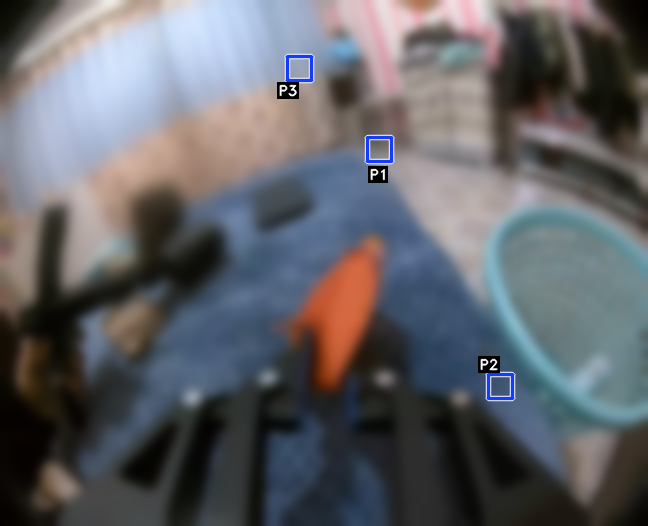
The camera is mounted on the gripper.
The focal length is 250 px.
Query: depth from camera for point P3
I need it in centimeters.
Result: 216.3 cm
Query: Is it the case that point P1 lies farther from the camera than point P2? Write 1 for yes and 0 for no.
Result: 1
